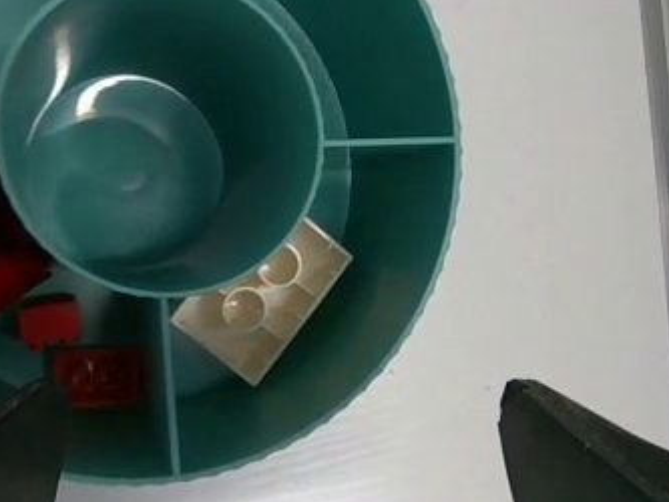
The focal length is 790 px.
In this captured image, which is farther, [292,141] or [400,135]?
[400,135]

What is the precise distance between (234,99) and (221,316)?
6.0 cm

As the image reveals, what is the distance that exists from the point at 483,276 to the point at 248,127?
13.1 cm

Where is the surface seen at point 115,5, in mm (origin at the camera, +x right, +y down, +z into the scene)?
(-45, -50, 160)

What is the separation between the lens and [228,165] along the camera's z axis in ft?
0.773

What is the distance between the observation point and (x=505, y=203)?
305mm

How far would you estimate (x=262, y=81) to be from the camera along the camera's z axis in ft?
0.576

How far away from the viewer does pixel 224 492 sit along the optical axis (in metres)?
0.269

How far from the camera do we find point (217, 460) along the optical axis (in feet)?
0.594

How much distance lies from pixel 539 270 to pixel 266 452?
6.41 inches

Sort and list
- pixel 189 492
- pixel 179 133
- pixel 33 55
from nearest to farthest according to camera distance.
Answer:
1. pixel 33 55
2. pixel 179 133
3. pixel 189 492

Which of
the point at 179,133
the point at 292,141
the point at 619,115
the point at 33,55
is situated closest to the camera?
the point at 33,55

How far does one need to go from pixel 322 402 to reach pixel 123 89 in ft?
0.352

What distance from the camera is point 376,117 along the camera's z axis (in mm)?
226

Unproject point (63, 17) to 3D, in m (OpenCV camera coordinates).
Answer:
(-0.052, -0.045, 0.150)

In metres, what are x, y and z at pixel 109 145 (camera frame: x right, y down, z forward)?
(-0.066, -0.031, 0.230)

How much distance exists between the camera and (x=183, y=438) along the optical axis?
0.639ft

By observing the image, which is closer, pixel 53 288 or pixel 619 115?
pixel 53 288

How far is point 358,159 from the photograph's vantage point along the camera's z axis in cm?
23.8

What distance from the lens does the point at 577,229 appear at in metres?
0.316

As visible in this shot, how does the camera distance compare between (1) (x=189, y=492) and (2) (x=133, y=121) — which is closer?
(2) (x=133, y=121)

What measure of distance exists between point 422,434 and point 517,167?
0.107 meters
